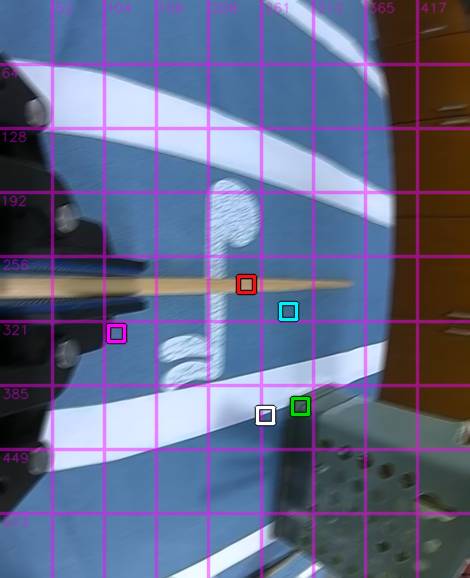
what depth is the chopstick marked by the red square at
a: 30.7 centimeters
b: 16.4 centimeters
b
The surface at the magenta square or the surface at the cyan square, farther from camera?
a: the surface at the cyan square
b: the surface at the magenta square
a
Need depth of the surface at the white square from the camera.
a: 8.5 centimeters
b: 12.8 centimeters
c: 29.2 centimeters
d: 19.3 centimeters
d
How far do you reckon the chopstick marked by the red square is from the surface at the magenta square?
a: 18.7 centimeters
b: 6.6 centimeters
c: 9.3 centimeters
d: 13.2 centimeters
b
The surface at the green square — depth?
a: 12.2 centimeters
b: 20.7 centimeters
b
